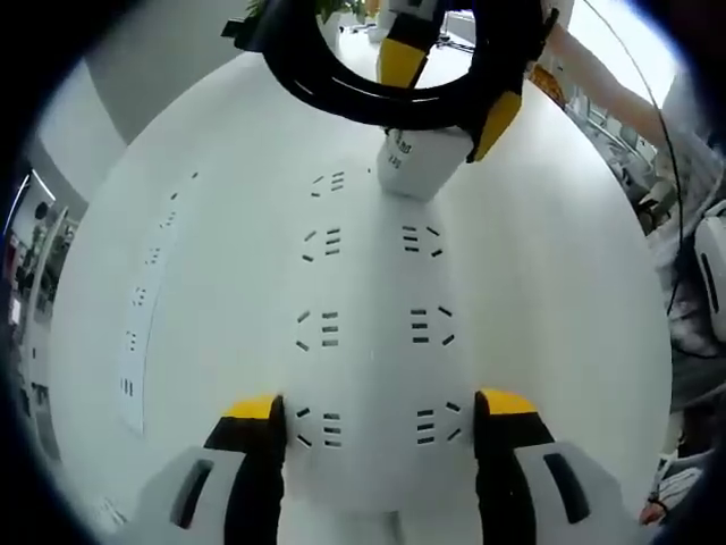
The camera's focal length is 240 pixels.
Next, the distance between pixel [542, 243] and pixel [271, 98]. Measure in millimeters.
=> 410 millimeters
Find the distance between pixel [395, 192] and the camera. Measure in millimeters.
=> 138 millimeters
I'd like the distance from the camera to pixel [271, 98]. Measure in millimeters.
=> 266 millimeters
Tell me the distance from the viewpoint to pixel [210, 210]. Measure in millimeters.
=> 172 millimeters
